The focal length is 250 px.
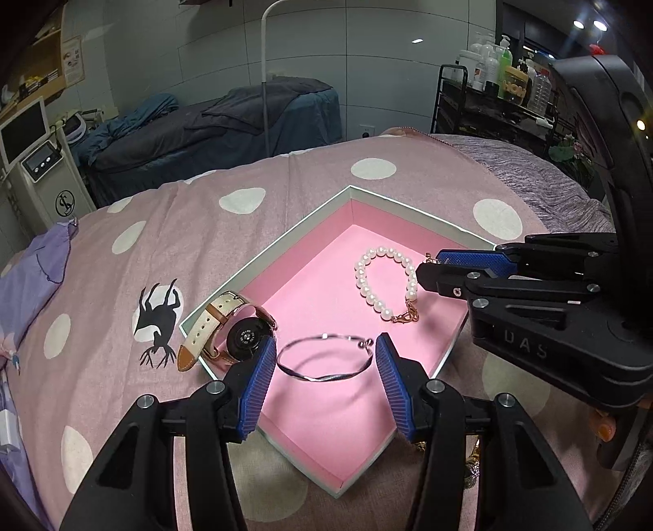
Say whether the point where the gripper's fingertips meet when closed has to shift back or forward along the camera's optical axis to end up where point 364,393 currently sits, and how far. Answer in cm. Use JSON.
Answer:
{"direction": "forward", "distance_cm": 2.8}

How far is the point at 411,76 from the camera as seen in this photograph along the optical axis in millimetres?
890

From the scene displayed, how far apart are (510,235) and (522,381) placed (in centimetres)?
17.0

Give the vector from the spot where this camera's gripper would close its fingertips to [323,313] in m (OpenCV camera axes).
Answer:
(-0.002, -0.004, 0.073)

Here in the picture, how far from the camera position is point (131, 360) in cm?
17.1

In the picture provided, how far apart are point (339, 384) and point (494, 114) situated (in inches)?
32.19

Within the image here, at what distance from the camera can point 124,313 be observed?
0.669ft

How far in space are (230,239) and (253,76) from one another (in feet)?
4.658

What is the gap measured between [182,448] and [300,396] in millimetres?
102

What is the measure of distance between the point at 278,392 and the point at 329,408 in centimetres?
3.8

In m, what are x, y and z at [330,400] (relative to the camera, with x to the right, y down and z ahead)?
(0.003, 0.086, 0.157)

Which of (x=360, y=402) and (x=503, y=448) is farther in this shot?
(x=360, y=402)

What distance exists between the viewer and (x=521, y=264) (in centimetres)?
11.8

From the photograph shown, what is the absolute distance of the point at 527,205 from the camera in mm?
242

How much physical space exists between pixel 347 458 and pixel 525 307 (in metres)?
0.136

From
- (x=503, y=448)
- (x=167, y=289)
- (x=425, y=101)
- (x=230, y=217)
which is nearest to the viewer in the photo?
(x=503, y=448)

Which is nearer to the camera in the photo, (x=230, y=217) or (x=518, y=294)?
(x=518, y=294)

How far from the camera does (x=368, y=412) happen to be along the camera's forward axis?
149mm

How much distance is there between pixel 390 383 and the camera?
0.091 m

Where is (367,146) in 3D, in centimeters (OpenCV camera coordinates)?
(7.5, -23.0, 40.5)

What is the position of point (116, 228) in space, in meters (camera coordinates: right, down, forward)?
(-0.360, -0.079, 0.311)

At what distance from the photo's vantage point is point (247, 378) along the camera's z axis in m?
0.083

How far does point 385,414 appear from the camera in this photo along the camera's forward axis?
14.7 cm

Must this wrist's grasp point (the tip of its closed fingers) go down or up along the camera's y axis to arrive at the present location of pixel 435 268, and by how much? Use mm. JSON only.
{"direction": "up", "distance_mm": 39}

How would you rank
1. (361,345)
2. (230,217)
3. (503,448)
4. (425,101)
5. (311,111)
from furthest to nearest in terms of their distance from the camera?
1. (425,101)
2. (311,111)
3. (230,217)
4. (361,345)
5. (503,448)

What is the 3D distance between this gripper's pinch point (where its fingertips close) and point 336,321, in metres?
0.067

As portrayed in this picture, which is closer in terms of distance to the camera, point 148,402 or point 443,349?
point 148,402
